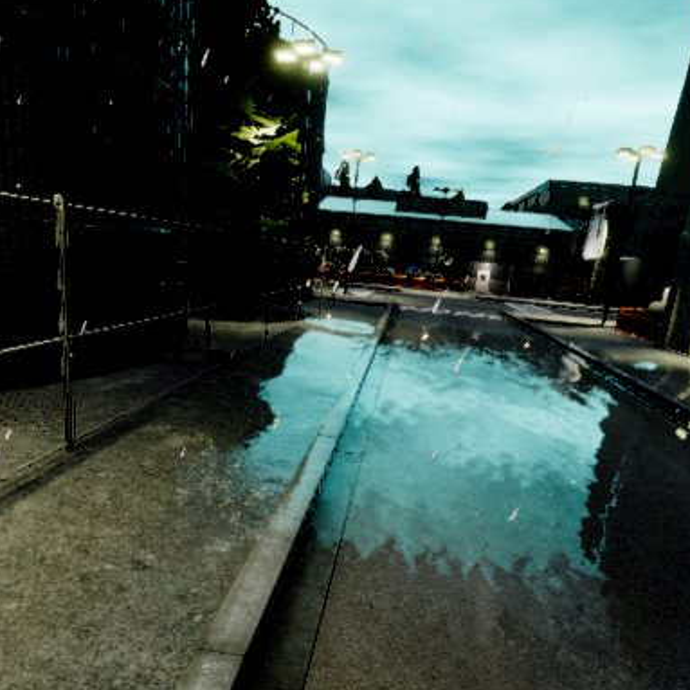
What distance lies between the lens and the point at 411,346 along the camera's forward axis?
20907 mm

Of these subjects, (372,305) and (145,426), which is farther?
(372,305)

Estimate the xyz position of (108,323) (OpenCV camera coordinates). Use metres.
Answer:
(-4.90, -0.39, 11.99)

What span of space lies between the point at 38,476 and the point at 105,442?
1.39m

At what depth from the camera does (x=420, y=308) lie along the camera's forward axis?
38.8m

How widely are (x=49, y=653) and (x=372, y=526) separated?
11.3 feet

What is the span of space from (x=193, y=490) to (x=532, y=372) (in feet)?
43.9

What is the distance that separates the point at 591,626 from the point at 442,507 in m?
2.47

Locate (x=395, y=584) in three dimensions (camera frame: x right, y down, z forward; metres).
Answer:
(0.47, 2.26, 5.16)

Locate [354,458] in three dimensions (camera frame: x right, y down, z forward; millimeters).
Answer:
(128, 1698, 8320)

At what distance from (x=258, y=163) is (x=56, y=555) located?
21.9 meters

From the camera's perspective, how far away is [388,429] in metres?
10.2

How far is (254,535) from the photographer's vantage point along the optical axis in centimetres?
618

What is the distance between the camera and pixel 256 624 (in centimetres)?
394

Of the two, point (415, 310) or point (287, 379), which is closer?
point (287, 379)

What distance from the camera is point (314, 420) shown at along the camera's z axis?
36.0 ft

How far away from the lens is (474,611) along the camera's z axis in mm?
4848

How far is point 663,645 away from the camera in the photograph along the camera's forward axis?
4.62 metres

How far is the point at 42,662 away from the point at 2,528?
1.93 m

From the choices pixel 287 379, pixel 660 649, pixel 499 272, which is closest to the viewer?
pixel 660 649

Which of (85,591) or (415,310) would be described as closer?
(85,591)

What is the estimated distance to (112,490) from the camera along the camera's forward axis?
21.3 ft

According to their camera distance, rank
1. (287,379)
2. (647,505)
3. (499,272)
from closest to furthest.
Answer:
(647,505) < (287,379) < (499,272)
